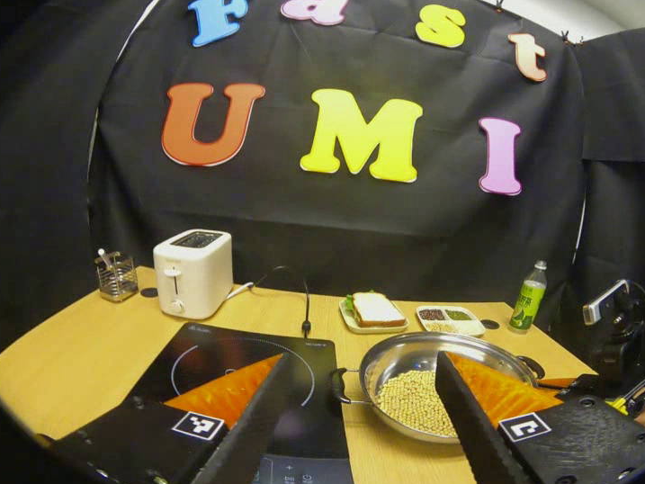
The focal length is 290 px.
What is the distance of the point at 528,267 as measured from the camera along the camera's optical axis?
2.596ft

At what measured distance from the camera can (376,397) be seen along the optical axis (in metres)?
0.317

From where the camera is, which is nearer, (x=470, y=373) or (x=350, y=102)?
(x=470, y=373)

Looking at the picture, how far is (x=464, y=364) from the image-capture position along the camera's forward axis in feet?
0.396

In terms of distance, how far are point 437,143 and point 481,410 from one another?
86.4 cm

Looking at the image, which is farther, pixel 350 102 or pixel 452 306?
pixel 350 102

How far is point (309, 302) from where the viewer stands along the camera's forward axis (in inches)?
26.30

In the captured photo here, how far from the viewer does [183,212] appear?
786 millimetres

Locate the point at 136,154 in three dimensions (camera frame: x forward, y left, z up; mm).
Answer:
(716, 593, 292)

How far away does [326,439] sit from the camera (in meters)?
0.228

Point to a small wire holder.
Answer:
(116, 276)

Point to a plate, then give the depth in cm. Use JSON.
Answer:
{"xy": [352, 322], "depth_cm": 58.8}

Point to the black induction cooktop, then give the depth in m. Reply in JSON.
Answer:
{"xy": [309, 430], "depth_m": 0.240}

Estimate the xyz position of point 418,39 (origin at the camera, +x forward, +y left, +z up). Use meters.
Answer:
(0.707, -0.289, 0.790)

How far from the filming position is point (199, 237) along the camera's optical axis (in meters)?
0.612

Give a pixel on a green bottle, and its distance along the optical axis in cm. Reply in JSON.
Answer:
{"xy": [530, 297], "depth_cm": 51.0}

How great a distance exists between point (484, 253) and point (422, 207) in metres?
0.269

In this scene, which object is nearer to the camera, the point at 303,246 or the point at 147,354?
the point at 147,354

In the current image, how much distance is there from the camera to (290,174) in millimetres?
796

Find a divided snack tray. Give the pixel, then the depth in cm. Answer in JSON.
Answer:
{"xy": [450, 318], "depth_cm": 59.5}

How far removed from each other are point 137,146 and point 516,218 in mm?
1246

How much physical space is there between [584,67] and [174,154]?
5.631 ft

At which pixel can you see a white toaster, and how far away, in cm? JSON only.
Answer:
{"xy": [192, 272], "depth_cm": 49.8}
